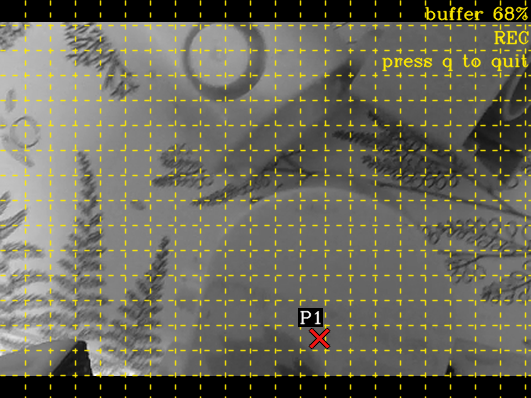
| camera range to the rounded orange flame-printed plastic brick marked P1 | 0.072 meters |
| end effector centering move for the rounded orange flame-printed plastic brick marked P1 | right: 0.010 meters; up: 0.019 meters |
